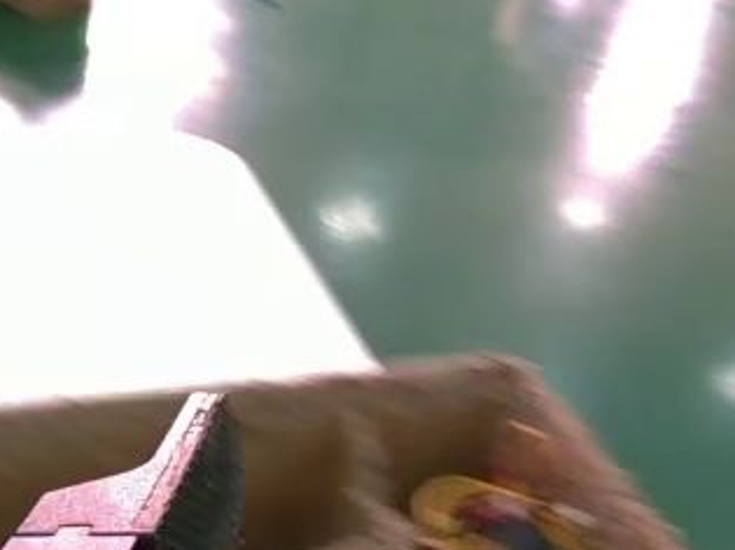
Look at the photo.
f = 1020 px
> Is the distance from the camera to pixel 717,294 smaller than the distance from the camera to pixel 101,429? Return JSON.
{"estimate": false}
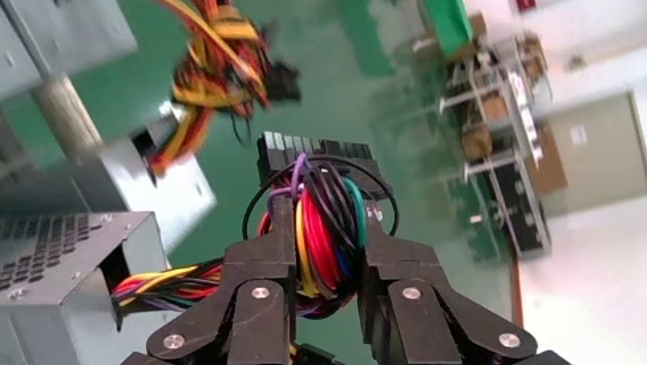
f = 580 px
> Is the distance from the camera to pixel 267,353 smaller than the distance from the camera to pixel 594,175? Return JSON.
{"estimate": true}
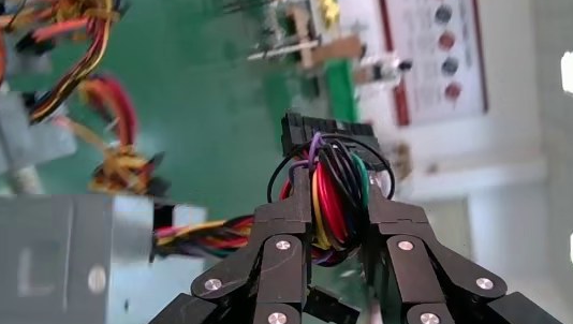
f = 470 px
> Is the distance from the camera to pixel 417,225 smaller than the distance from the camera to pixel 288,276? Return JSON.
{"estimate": false}
